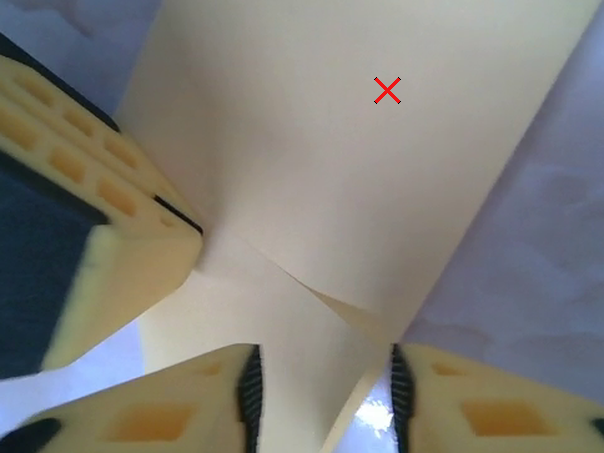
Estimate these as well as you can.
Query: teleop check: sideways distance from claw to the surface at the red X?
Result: Roughly 15 mm right for the surface at the red X.
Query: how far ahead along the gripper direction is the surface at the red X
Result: The surface at the red X: 47 mm.
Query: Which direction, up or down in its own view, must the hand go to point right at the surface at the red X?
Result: Go up to aim at the surface at the red X.
